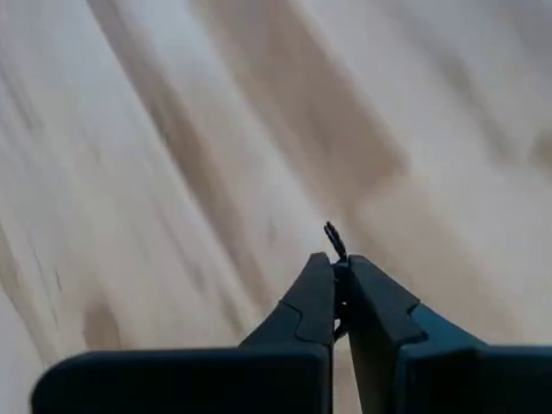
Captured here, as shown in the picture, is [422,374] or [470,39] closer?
[422,374]

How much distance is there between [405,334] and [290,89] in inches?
5.32

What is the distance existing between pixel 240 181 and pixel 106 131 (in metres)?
0.073

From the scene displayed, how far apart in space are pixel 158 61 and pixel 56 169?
7.2 cm

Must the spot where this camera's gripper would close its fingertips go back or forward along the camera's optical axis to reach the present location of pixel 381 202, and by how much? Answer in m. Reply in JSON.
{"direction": "forward", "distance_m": 0.048}

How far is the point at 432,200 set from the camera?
0.151 metres

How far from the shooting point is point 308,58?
0.173 m

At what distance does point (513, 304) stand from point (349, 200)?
3.03 inches

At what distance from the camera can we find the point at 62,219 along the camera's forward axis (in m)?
0.185

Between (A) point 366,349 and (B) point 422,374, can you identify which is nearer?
(B) point 422,374

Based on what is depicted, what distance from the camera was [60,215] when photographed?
186mm

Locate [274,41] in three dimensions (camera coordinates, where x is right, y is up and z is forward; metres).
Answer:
(0.000, 0.078, 0.178)

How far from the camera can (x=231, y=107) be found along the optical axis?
0.177 m

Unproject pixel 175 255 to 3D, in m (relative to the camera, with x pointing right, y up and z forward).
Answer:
(-0.044, -0.022, 0.171)

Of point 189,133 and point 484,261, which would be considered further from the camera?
point 189,133

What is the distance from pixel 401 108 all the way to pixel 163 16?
12.7 cm

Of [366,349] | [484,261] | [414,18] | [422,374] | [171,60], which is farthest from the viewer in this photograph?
[171,60]

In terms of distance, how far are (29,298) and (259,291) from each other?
10.9cm

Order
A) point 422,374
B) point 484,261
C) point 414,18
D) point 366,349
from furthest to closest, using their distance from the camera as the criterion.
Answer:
point 414,18
point 484,261
point 366,349
point 422,374

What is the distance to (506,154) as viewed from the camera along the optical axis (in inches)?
5.81

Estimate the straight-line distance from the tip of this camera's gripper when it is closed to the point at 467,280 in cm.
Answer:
6.8

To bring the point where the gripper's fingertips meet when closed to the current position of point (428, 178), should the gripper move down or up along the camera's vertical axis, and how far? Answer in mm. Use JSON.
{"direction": "up", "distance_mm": 31}

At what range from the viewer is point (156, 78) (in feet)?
0.615

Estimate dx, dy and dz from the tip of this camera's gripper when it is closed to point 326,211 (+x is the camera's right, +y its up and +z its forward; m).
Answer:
(0.001, 0.017, 0.052)

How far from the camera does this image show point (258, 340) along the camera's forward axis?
2.42 inches

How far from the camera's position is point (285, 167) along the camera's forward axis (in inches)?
6.56

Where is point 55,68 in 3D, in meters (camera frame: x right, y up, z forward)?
(-0.112, 0.071, 0.200)
